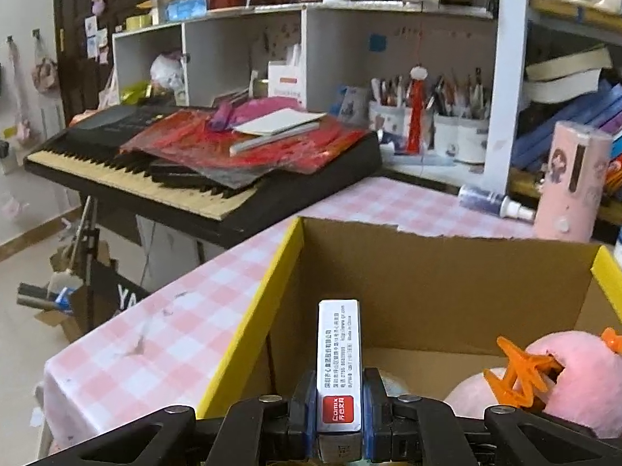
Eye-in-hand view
In the real world, how wide is the small white pack seen at [338, 368] (mm)?
I'd say 14 millimeters.
Can you measure the small white pack seen at [338, 368] to the box seen at [435, 282] (mm)?
Roughly 202 millimeters in a straight line.
Which lies at a shorter distance from the camera: the keyboard seen at [134, 182] or the pink checked cloth seen at [205, 305]?
The pink checked cloth sits closer.
